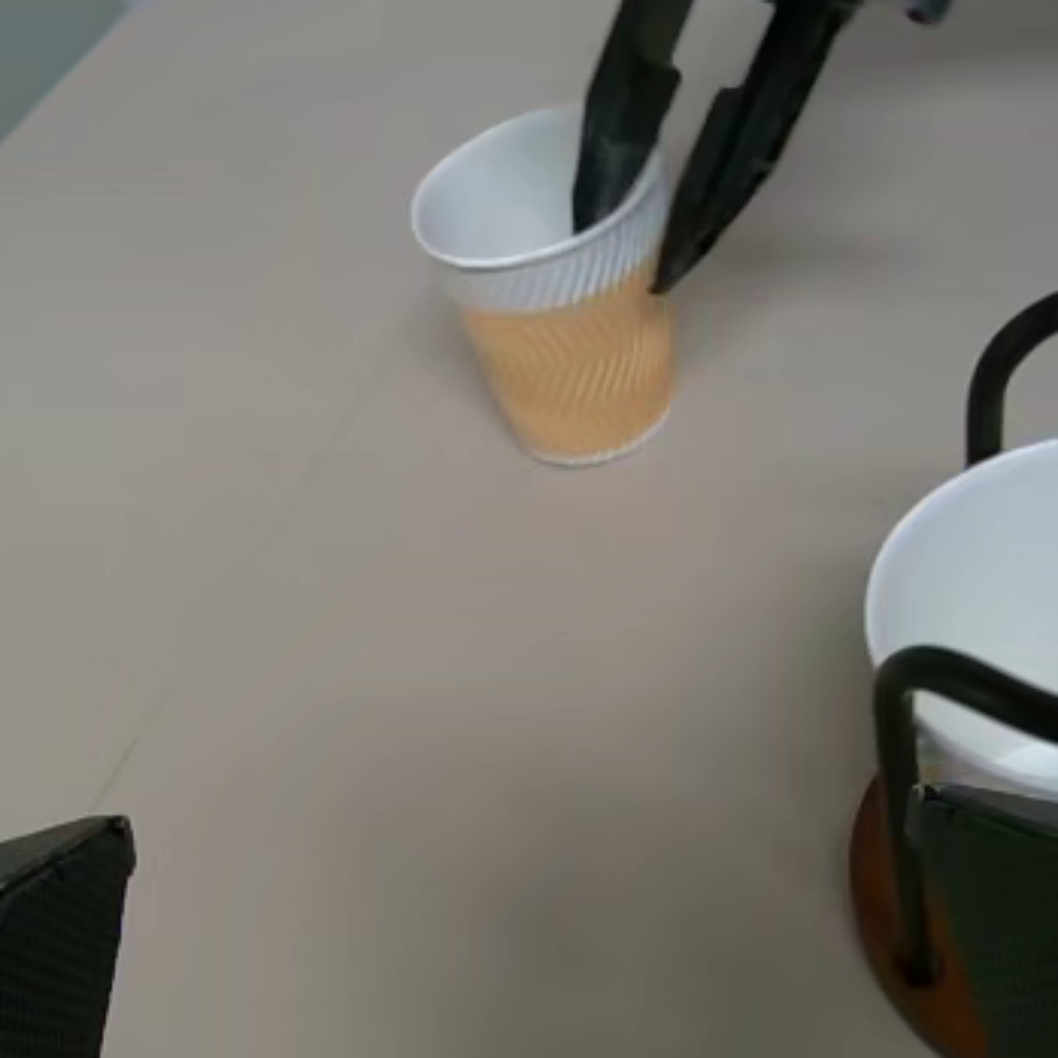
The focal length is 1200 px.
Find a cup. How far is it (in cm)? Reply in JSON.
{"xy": [565, 319], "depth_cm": 33.2}
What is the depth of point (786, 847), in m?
0.279
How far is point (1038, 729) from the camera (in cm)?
16.6
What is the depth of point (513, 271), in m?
0.317
